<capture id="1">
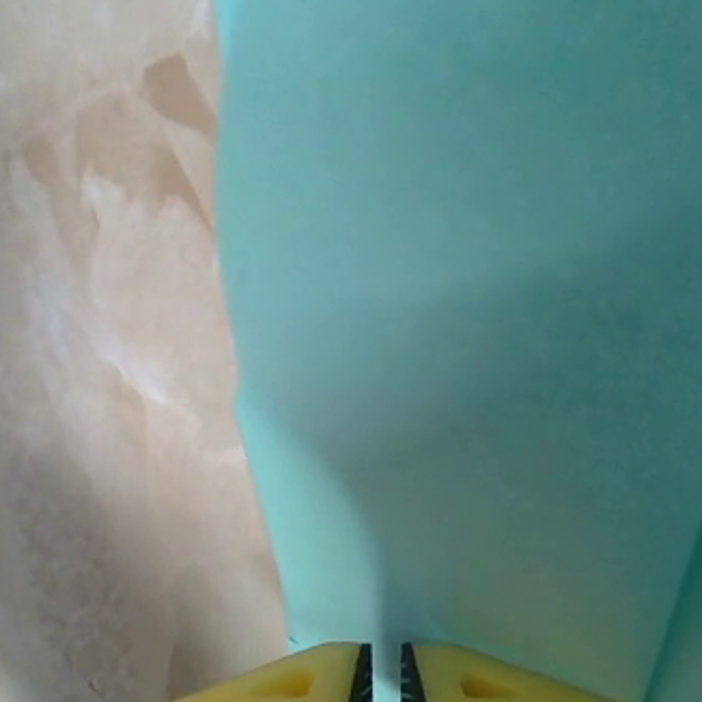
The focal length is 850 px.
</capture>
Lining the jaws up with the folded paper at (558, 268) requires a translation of 13mm to the right and 49mm up.
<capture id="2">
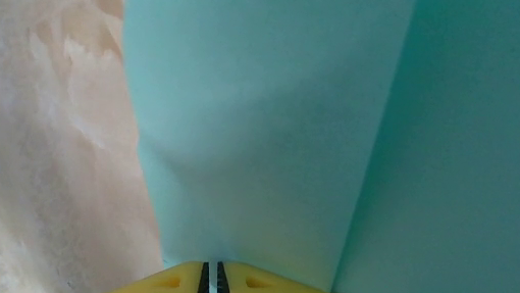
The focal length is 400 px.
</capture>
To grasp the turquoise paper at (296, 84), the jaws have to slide right.
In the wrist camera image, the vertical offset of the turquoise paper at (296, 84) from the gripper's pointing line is 49mm up.
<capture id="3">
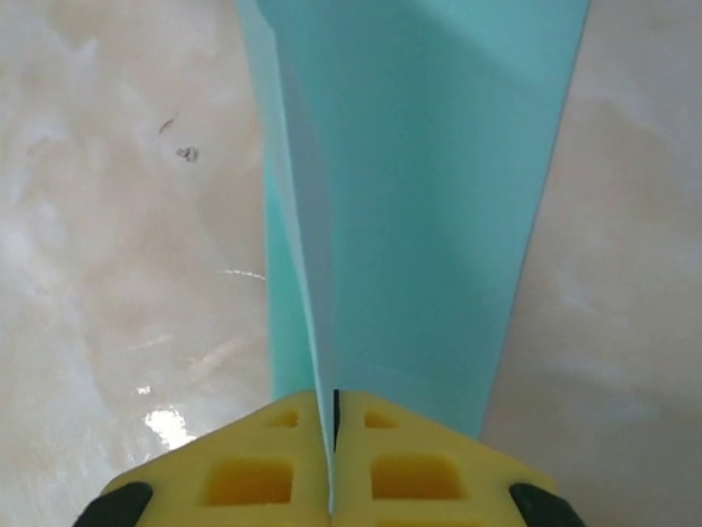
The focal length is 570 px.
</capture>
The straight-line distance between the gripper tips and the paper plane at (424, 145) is 57mm.
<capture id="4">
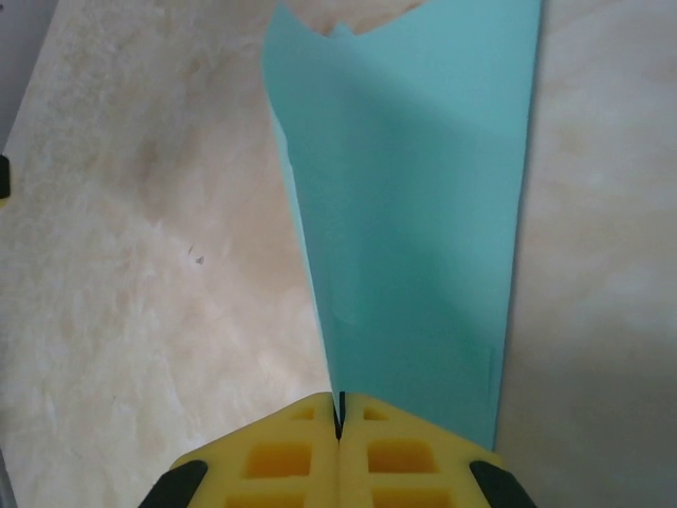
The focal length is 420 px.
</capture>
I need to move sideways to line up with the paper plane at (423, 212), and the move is 22mm to the right.
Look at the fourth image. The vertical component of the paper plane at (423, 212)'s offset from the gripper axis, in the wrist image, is 35mm up.
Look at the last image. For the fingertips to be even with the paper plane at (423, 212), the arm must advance 38mm.
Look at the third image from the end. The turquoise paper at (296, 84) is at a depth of 70mm.
